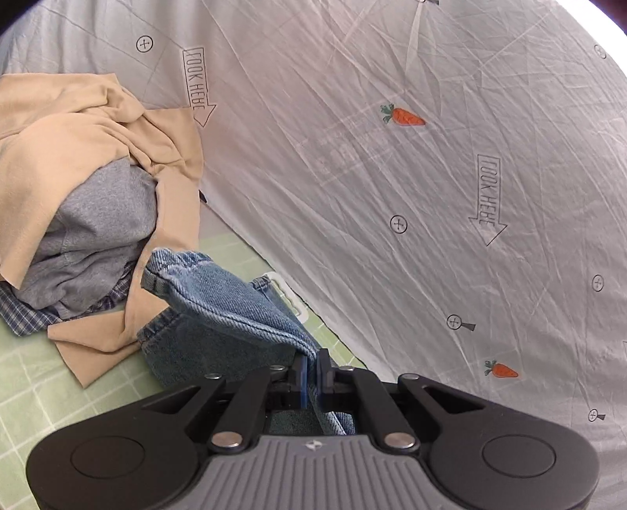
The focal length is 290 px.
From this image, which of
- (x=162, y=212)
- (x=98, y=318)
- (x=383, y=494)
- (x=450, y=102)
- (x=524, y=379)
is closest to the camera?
(x=383, y=494)

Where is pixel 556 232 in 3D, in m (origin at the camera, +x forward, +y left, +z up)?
(0.341, -0.388, 0.083)

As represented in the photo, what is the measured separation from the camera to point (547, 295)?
36.8 cm

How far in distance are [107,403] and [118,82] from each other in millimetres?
417

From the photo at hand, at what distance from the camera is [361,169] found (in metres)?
0.429

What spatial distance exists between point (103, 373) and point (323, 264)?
14.40 inches

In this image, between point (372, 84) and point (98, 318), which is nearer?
point (98, 318)

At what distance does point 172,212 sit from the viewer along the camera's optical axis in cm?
31.5

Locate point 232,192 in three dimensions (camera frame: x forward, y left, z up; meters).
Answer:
(0.471, 0.140, 0.158)

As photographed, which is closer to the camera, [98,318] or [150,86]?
[98,318]

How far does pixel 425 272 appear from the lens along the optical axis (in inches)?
17.48

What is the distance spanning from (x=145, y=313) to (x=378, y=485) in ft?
0.927

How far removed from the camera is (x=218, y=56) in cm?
33.8

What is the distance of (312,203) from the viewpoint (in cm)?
46.1

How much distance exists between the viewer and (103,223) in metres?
0.206

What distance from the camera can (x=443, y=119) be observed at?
36.9 cm

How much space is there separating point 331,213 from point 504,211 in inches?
11.08

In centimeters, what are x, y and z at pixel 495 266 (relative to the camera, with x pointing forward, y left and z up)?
(39.9, -28.8, 2.8)

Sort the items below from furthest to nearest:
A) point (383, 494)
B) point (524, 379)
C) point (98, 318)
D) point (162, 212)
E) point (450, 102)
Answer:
point (524, 379) > point (450, 102) > point (162, 212) > point (98, 318) > point (383, 494)

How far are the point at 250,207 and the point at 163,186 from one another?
182mm

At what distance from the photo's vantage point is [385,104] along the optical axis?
0.387 m

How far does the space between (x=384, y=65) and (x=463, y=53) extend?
14.1cm
